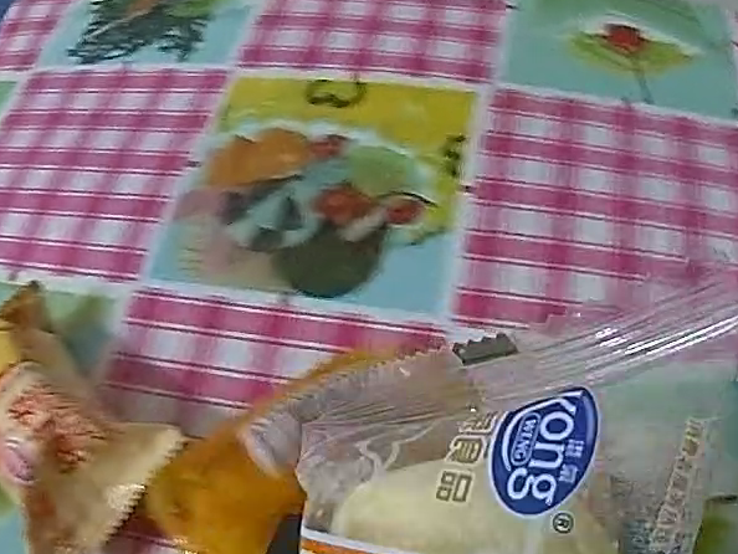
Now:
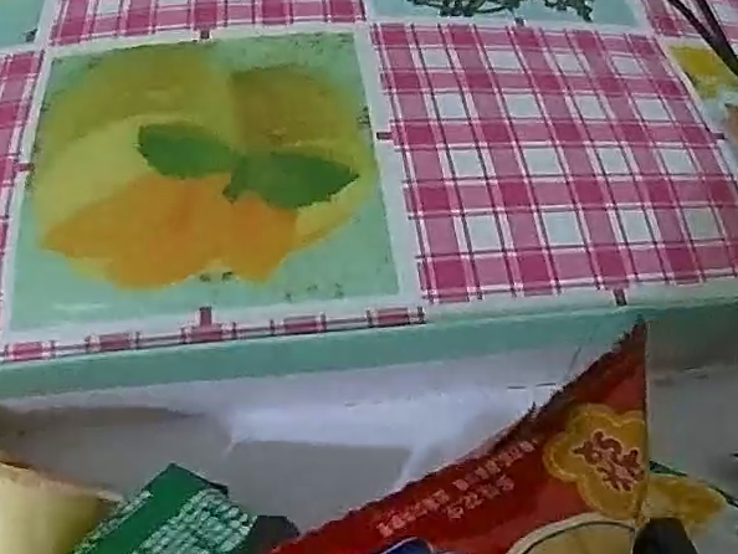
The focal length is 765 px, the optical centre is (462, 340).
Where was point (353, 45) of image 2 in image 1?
out of view
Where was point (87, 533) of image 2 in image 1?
out of view
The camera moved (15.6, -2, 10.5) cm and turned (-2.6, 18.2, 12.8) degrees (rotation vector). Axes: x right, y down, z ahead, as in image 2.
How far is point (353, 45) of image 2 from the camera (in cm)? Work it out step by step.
Same point in image 1: out of view, so can't triangulate
Depth by eye ≈ 26.1 cm
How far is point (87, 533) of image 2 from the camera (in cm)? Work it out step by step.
Same point in image 1: out of view, so can't triangulate
Depth by eye ≈ 14.4 cm
